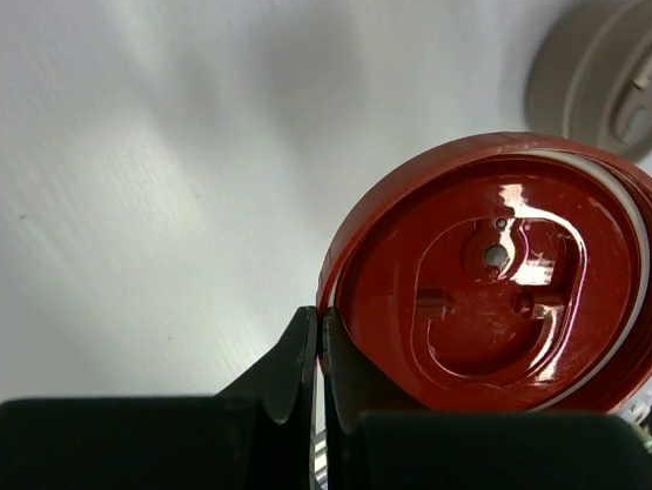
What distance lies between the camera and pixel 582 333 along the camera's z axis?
0.162 metres

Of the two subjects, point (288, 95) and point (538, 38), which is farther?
point (538, 38)

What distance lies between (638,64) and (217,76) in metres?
0.269

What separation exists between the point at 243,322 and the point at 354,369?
0.235 m

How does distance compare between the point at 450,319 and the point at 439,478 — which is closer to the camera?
the point at 439,478

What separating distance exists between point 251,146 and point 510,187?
160 millimetres

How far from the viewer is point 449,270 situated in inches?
5.99

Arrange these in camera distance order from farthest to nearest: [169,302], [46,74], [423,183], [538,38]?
[538,38] > [169,302] > [46,74] > [423,183]

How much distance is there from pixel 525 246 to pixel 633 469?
0.420 ft

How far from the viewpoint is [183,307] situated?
28.6cm

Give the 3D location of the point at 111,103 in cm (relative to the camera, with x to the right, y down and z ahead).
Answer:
(-10.1, -6.6, 21.4)

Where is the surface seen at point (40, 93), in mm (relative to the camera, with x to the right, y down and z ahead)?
(-125, -66, 198)

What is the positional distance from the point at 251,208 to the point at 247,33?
9.6 cm

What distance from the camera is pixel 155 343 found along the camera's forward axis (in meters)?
0.288

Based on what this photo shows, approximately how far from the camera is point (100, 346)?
26.9 cm

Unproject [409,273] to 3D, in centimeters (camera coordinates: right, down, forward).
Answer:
(2.6, 0.9, 14.6)

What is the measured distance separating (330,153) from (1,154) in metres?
0.172

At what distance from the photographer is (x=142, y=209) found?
0.801ft

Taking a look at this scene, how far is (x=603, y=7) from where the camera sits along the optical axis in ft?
1.034

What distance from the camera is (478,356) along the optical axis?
16.4 cm

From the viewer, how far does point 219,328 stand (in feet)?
1.011

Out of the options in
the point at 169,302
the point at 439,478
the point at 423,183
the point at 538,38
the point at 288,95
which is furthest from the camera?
the point at 538,38

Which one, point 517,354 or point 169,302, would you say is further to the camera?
point 169,302
